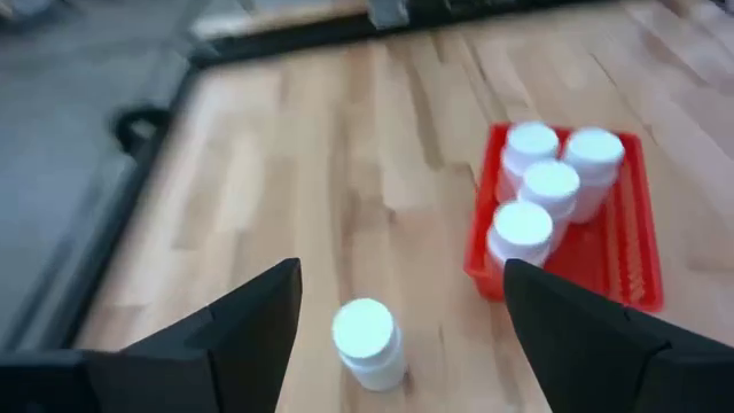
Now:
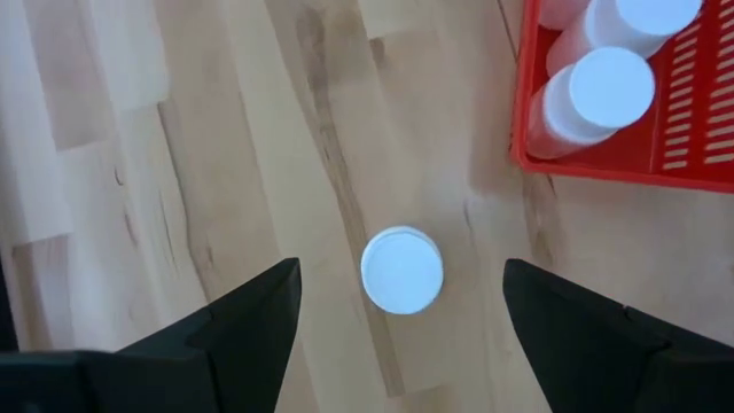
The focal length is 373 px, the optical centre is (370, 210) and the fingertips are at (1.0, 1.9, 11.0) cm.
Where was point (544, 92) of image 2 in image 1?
[486, 231]
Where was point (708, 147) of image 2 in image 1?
[630, 284]
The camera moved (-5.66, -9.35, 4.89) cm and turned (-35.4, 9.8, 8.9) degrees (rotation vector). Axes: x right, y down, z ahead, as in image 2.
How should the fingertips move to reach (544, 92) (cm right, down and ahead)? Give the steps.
In image 1: (486, 231)
Lens distortion: small
Without the rotation = (486, 231) rotated by (35.4, -9.8, -8.9) degrees = (414, -37)
Shift in x = 414 - 544 = -130 px
Pixels from centre = 414 - 370 = 44 px
Depth = (focal length * move right - pixels from centre * move ahead) / shift = (373 * (-5.66) - 44 * 4.89) / (-130) = (-2111.18 - 215.16) / (-130) = -2326.34 / (-130) = 17.9 cm
Right of the camera = (x - centre x) * depth / focal length = (544 - 370) * 17.9 / 373 = 8.4 cm
Down from the camera = (y - centre y) * depth / focal length = (92 - 210) * 17.9 / 373 = -5.7 cm
Offset = (right, down, depth) - fingertips = (8.4, -5.7, 17.9) - (1.0, 1.9, 11.0) = (7.4, -7.6, 6.9) cm
Between the fingers? no
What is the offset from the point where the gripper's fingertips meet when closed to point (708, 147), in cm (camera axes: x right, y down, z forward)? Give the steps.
In image 1: (630, 284)
Lens distortion: small
Without the rotation = (630, 284) rotated by (35.4, -9.8, -8.9) degrees = (554, 9)
Shift in x = 554 - 708 = -154 px
Pixels from centre = 554 - 370 = 184 px
Depth = (focal length * move right - pixels from centre * move ahead) / shift = (373 * (-5.66) - 184 * 4.89) / (-154) = (-2111.18 - 899.76) / (-154) = -3010.94 / (-154) = 19.6 cm
Right of the camera ≈ 18.0 cm
Down from the camera ≈ -3.3 cm
Offset = (right, down, depth) - fingertips = (18.0, -3.3, 19.6) - (1.0, 1.9, 11.0) = (17.0, -5.2, 8.6) cm
Between the fingers? no
